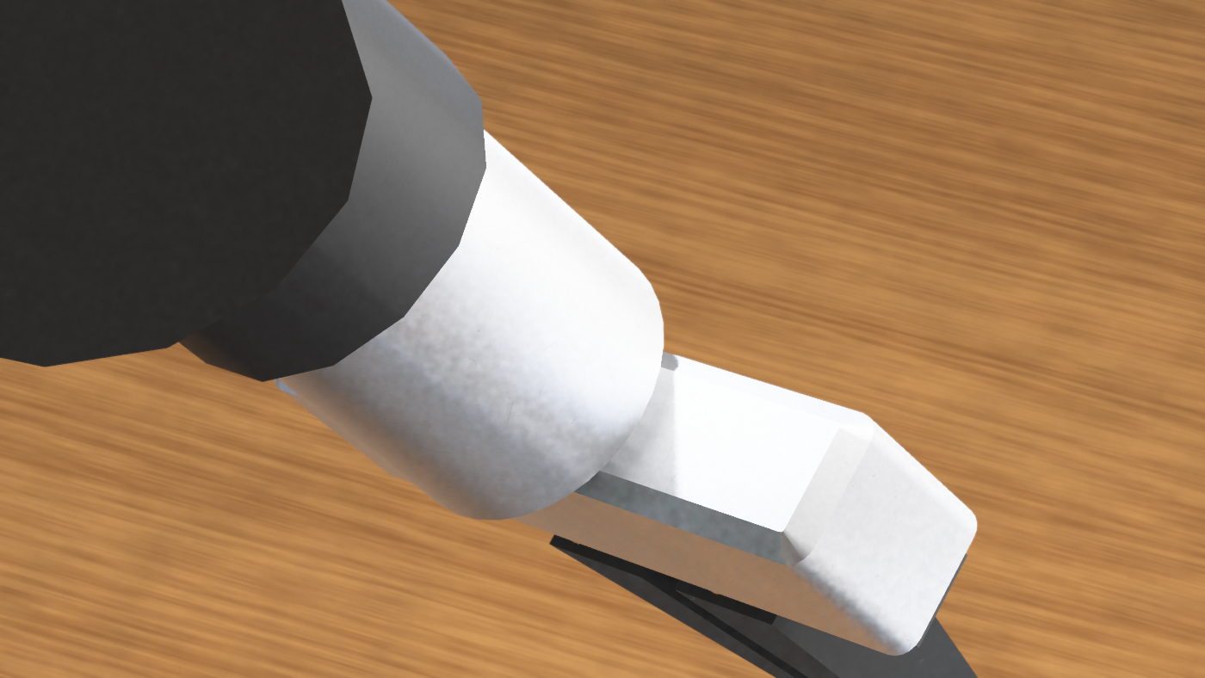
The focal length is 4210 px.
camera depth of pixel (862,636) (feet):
2.2
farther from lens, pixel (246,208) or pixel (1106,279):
pixel (1106,279)
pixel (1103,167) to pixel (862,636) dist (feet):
7.9
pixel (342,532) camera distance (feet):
8.9
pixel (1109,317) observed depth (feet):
9.5
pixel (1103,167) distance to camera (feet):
10.0
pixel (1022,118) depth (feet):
10.1
